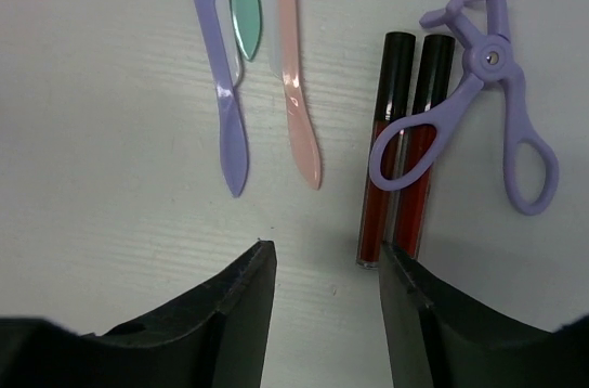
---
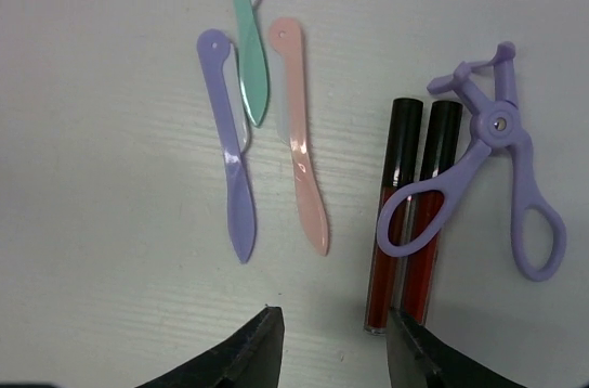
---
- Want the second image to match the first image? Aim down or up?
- Down.
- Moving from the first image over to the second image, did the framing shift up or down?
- Up.
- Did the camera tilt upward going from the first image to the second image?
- Yes.
